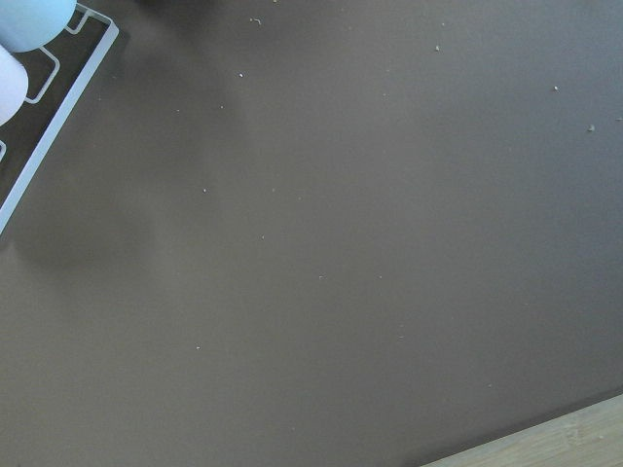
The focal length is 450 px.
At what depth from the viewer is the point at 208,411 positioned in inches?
14.58

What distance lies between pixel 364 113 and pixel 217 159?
138 mm

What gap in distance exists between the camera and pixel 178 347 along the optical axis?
1.239ft

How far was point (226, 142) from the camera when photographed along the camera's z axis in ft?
1.329

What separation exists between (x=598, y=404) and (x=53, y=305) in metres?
0.461

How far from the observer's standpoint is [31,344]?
0.377 m

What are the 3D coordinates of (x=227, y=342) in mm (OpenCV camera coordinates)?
(-71, 89, 379)

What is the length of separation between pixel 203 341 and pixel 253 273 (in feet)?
0.229

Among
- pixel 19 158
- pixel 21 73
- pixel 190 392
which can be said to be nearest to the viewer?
pixel 21 73

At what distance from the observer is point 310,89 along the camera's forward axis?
0.413 meters

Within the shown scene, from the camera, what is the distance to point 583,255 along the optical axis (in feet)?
1.284

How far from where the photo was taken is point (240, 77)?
0.415 metres

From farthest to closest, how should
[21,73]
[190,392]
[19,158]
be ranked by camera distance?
[19,158] → [190,392] → [21,73]

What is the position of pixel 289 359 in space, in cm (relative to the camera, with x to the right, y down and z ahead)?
(-1.9, 10.3, 37.7)

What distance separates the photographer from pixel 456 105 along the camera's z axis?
1.351 feet

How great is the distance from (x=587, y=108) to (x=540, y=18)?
0.096 m

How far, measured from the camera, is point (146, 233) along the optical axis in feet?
1.287

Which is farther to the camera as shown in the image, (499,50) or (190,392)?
(499,50)

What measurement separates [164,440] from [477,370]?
10.36 inches

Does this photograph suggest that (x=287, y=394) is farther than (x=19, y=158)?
No

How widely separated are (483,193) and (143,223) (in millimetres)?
299

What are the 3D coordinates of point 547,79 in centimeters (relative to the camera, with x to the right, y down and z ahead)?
(21.7, -14.5, 41.6)

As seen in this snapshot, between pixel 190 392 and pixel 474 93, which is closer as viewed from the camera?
pixel 190 392
